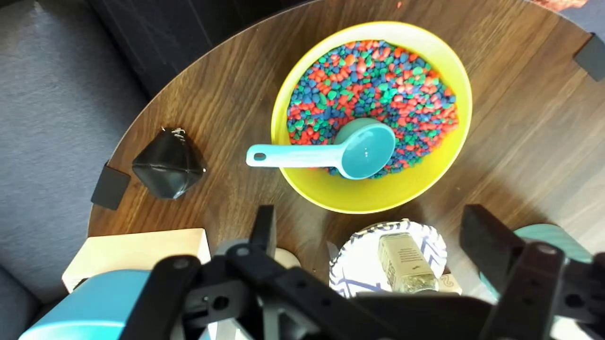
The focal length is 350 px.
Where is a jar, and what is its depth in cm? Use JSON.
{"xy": [401, 260], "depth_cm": 40.1}
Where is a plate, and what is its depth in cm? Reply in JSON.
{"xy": [355, 272], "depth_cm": 46.5}
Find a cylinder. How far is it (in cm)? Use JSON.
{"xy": [556, 232], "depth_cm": 45.7}
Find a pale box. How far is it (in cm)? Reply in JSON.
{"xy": [142, 248], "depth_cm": 38.1}
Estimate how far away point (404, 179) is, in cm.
35.1
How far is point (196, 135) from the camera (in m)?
0.35
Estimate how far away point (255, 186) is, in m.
0.39
